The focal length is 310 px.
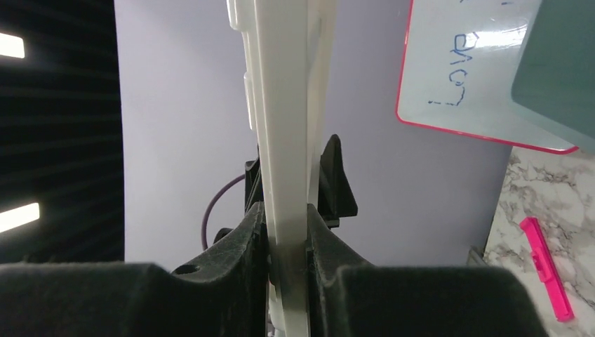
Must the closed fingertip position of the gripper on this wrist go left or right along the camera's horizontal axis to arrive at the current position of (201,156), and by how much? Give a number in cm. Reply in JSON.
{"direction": "left", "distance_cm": 24.4}

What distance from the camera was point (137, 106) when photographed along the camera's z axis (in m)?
0.772

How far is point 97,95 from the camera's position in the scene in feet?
7.679

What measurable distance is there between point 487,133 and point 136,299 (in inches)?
22.24

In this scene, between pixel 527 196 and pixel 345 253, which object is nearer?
pixel 345 253

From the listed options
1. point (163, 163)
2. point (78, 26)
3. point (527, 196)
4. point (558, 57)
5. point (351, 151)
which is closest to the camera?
point (558, 57)

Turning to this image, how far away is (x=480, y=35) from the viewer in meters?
0.474

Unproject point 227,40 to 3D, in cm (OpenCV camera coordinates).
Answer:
(-16.4, -29.8, 69.4)

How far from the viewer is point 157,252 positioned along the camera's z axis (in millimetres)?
874

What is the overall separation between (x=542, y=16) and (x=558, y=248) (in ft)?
1.089

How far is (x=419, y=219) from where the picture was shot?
0.723 m

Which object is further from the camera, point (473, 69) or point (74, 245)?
point (74, 245)

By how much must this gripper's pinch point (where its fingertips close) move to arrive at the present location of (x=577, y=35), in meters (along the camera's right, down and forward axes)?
(0.304, -0.164, 0.175)

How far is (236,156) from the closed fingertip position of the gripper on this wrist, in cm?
63.1

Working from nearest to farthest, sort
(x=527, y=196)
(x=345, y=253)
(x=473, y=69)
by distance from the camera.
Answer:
(x=345, y=253)
(x=473, y=69)
(x=527, y=196)

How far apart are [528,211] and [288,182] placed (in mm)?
597

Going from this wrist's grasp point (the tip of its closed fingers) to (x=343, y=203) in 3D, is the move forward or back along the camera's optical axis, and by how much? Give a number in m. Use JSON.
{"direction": "forward", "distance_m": 0.113}

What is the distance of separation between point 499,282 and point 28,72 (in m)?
2.621

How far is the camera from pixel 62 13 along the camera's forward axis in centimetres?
207.7

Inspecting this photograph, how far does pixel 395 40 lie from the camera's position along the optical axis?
2.096 feet

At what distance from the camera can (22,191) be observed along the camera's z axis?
191.3 cm

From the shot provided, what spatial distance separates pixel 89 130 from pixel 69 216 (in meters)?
0.650

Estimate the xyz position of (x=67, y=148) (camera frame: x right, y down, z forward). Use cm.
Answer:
(-166.1, -15.8, 215.9)

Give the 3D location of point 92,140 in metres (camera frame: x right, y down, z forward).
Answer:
(-1.597, -0.229, 2.326)

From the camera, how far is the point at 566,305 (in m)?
0.417

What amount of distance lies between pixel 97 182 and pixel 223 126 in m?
2.173

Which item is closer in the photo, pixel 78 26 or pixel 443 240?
pixel 443 240
